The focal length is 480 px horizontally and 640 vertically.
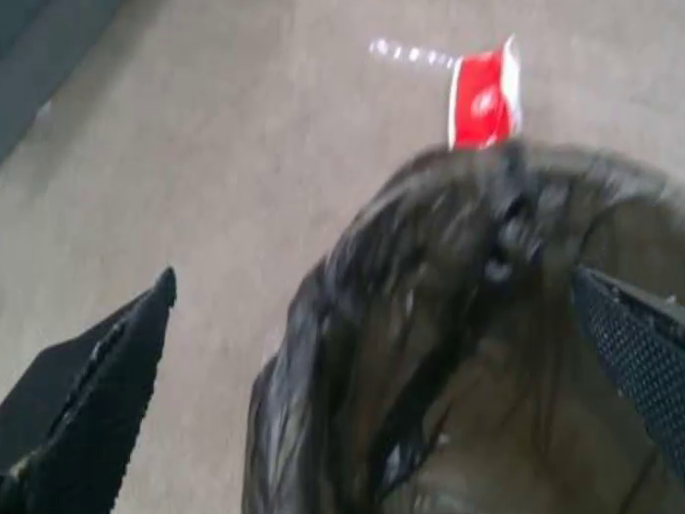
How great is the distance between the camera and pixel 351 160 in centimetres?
58.4

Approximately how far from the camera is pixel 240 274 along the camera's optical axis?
486mm

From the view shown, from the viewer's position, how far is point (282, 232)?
0.520 m

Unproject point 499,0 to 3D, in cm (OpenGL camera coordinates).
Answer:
(25.6, 31.5, -79.5)

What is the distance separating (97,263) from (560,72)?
64.6 centimetres

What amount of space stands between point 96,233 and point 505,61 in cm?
50.3

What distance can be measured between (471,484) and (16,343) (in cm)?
41.0

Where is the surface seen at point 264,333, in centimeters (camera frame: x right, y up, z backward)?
(-7.5, -5.5, -45.7)

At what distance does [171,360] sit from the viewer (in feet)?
1.422

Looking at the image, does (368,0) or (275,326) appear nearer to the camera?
(275,326)

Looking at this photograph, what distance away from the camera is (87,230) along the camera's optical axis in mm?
494

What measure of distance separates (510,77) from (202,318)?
42.0 centimetres

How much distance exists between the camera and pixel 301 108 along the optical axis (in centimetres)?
63.7

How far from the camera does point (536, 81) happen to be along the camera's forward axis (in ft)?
2.283

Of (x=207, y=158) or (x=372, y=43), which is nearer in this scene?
(x=207, y=158)

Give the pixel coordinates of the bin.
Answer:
(487, 384)

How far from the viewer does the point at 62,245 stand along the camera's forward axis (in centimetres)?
48.1

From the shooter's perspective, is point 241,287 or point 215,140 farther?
point 215,140
